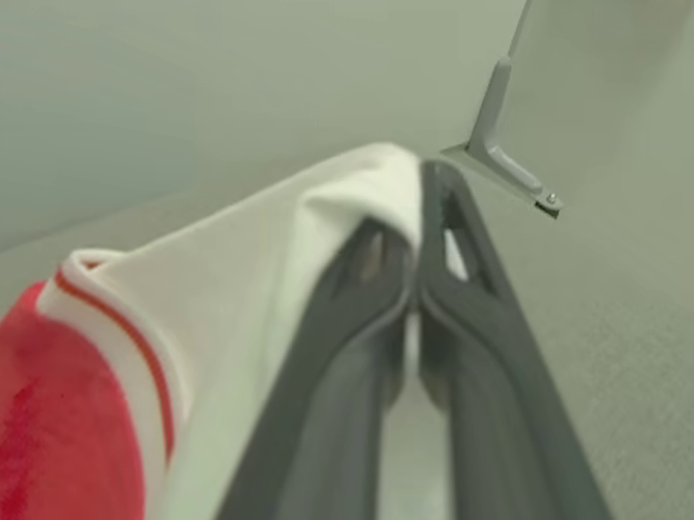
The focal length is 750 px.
Which is the more faraway one, the spot at (649, 120) or the spot at (544, 247)?
=> The spot at (649, 120)
Is the spot at (633, 397) less than 24 cm from the camera? Answer yes or no.
=> No
How far does the spot at (620, 399) lie from the point of view of this shot?
=> About 42.5 cm
I need to know if the spot at (620, 180) is closer than 200 cm to the camera. Answer yes or no.
=> Yes
So how far is the spot at (649, 120) from the spot at (620, 399)?
=> About 138.5 cm
I'm wondering how far the spot at (633, 397) is from the spot at (544, 247).
=> About 13.6 cm
